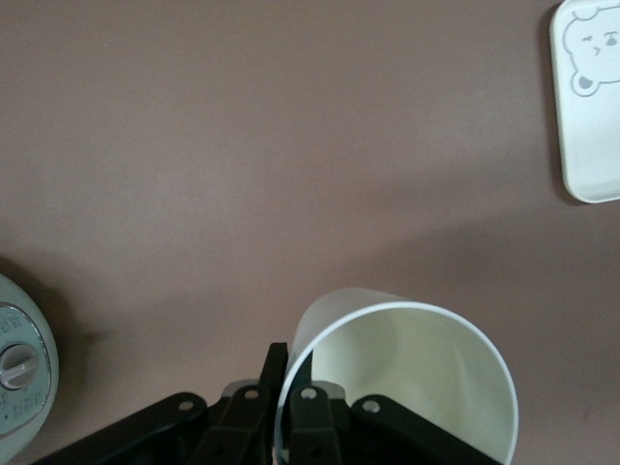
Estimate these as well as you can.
What's the length of the vector from the surface at (526, 434) to the surface at (84, 291) in metres? Tell me briefly.
Roughly 0.550 meters in a straight line.
Camera-to-surface at (430, 446) range in metres? Tell me briefly.
It's 0.092 meters away.
I want to know how far the surface at (475, 235) is from the camera. Give it in metres. Tell me briefly.
0.424 meters, roughly.
The surface at (526, 434) — depth in metres? Tell me briefly.
0.452 meters, roughly.
Compute the depth of the surface at (163, 246) in camera coordinates. Give it in metres. Tell me briefly.
I'd estimate 0.420 meters.
How far does the surface at (430, 446) sit from the surface at (475, 235) in metres? Tell me briefly.
Approximately 0.370 meters.
How far back from the lens is the surface at (165, 93) in metres? Tell me briefly.
Around 0.401 meters.
What depth does the camera see the surface at (171, 58) at in metres? Tell me briefly.
It's 0.397 meters away.
